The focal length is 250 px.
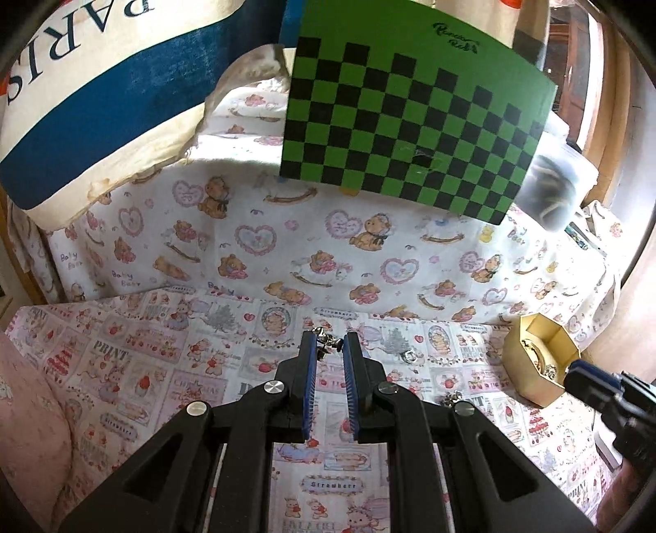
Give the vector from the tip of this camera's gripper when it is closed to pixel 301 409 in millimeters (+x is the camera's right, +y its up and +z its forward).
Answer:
(-8, -9, -58)

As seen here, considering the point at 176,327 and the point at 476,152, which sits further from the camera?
the point at 176,327

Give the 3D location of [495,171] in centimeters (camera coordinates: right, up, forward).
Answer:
(11.7, 7.1, 13.5)

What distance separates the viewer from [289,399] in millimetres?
77

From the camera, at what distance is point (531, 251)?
0.203 metres

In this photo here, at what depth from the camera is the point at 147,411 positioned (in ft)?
0.462

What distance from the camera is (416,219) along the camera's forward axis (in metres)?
0.191

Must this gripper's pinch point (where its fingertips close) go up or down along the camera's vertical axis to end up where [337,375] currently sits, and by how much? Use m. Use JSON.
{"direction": "down", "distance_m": 0.051}

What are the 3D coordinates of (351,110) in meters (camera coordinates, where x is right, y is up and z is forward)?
(0.014, 0.092, 0.120)

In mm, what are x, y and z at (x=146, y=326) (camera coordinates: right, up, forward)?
(-180, -53, 203)

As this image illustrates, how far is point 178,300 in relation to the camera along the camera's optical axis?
23.2 cm

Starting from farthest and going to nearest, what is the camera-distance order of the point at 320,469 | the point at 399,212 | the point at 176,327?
1. the point at 176,327
2. the point at 399,212
3. the point at 320,469

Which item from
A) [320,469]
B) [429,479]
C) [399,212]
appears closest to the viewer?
[429,479]

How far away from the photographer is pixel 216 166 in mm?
167

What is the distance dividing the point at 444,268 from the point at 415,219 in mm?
66

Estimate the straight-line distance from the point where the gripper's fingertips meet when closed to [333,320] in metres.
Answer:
0.117

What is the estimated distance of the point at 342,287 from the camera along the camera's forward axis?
0.792 ft

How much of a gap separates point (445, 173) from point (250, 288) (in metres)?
0.202

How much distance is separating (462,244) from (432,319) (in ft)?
0.343

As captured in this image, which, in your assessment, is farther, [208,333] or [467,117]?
[208,333]

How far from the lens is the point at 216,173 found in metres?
0.169

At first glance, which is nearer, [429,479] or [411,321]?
[429,479]

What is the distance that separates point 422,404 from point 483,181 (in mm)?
150

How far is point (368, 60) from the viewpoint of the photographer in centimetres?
9.8

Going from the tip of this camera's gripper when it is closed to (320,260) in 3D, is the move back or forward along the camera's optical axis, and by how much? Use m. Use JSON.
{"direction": "forward", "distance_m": 0.090}

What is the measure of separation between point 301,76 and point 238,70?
0.035 m

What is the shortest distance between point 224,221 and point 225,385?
134 millimetres
